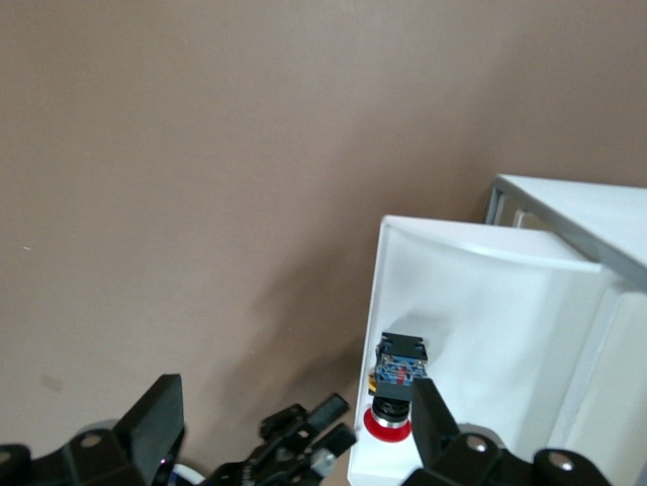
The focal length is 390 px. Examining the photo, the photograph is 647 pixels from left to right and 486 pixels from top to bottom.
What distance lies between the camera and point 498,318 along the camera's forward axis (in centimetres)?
29.3

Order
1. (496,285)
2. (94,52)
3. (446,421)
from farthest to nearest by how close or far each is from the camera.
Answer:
1. (94,52)
2. (496,285)
3. (446,421)

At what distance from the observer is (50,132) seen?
42.0cm

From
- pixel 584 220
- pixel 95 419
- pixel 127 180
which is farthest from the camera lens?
pixel 95 419

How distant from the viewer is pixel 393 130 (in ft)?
1.272

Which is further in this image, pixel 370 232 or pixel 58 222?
pixel 58 222

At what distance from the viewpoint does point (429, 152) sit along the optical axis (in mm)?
393

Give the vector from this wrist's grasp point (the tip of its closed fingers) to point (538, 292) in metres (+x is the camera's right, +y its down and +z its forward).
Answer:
(0.159, -0.027, 0.107)

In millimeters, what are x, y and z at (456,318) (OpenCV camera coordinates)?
(101, 57, 304)

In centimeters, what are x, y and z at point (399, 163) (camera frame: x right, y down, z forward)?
(7.5, -8.3, 40.0)

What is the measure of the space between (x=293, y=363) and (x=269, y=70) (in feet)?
1.142

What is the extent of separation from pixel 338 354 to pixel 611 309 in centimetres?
32.6

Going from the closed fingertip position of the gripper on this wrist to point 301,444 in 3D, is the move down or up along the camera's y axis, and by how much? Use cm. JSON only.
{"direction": "down", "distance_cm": 13.2}

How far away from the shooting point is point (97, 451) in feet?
0.334

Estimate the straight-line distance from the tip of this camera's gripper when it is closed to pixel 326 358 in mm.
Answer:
346

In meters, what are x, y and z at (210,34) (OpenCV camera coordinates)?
(-0.110, -0.199, 0.369)

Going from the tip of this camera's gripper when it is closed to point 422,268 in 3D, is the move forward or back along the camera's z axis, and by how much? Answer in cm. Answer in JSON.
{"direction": "forward", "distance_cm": 12.9}

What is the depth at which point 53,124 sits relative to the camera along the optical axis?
0.416 metres

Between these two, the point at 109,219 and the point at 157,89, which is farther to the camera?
the point at 109,219

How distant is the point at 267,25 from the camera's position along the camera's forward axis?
1.188 feet

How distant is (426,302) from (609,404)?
13.1cm

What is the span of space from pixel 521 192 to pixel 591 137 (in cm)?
12.5

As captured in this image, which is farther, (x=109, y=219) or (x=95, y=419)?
(x=95, y=419)

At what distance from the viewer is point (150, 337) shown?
51.2cm

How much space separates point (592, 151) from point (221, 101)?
36.9 centimetres

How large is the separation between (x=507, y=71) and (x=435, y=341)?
25.5 centimetres

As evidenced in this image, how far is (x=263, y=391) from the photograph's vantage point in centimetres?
52.9
